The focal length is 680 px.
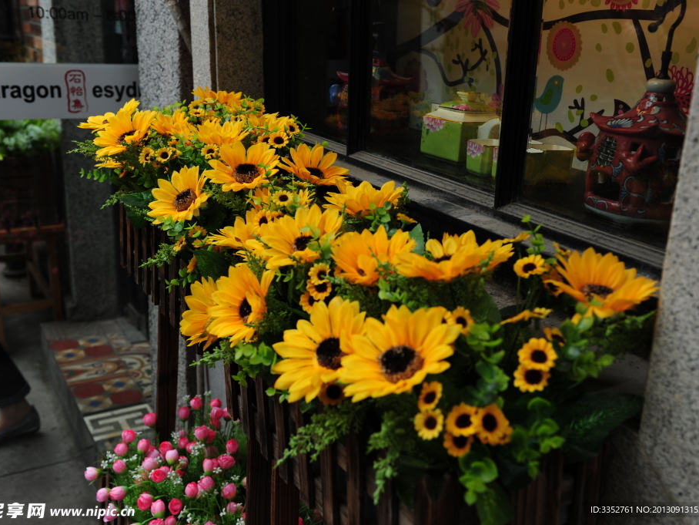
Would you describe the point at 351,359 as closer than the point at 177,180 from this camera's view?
Yes

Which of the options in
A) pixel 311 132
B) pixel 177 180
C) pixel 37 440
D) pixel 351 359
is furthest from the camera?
pixel 37 440

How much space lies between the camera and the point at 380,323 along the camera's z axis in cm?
86

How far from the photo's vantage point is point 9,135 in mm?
3404

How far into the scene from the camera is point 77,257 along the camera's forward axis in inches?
153

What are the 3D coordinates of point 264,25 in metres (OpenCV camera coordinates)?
(-0.30, -0.83, 2.40)

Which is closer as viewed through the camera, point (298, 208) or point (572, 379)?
point (572, 379)

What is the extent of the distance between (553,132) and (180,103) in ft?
3.75

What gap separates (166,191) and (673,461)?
41.2 inches

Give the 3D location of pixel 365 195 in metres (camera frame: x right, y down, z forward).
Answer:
(0.03, -0.12, 1.26)

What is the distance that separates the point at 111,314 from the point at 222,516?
2413mm

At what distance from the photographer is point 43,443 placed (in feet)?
11.4

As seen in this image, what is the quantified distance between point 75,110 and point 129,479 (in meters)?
1.70

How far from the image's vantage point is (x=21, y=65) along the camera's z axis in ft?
9.75

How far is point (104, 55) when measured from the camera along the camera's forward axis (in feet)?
10.5

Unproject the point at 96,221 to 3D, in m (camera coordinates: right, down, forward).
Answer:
(-1.41, -0.23, 3.85)

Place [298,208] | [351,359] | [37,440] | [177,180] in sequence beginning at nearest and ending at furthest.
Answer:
[351,359] → [298,208] → [177,180] → [37,440]

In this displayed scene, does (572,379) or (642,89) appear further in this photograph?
(642,89)

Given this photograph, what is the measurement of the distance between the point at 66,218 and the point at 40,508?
1.54 metres

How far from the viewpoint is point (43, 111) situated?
10.0 ft

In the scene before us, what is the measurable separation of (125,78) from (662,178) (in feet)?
8.62

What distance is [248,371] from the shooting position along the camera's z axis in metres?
1.08

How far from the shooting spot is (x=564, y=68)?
5.92 feet
